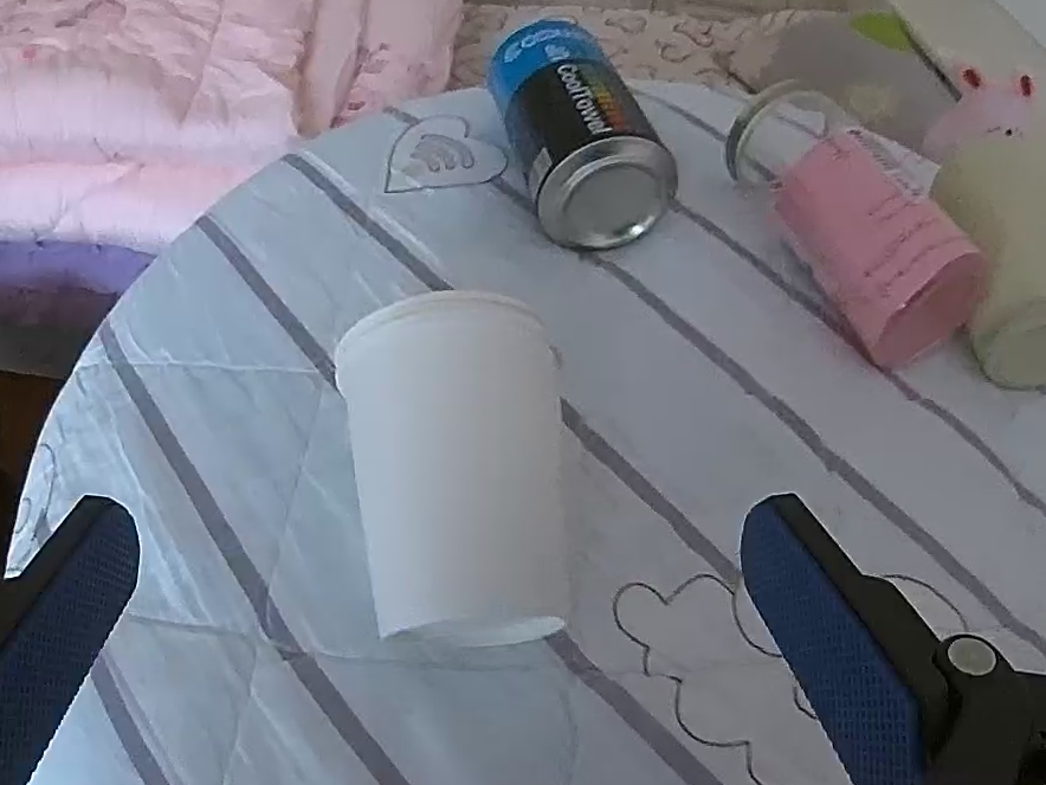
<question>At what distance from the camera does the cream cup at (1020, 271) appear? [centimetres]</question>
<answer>23.4 cm</answer>
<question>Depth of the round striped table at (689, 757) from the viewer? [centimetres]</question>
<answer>16.9 cm</answer>
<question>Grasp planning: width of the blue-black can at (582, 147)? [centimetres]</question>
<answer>6.0 cm</answer>
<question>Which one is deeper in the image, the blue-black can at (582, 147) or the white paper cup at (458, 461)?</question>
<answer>the blue-black can</answer>
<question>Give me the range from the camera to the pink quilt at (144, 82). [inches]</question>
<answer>29.6 in</answer>
